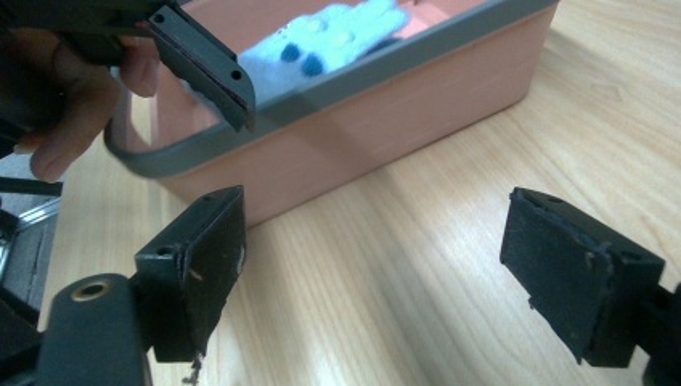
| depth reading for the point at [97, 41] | 13 centimeters |
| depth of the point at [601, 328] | 7 centimeters |
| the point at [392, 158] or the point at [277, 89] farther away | the point at [392, 158] |
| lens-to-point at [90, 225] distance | 27 centimeters |
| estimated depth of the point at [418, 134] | 22 centimeters |
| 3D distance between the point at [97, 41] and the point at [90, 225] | 19 centimeters |
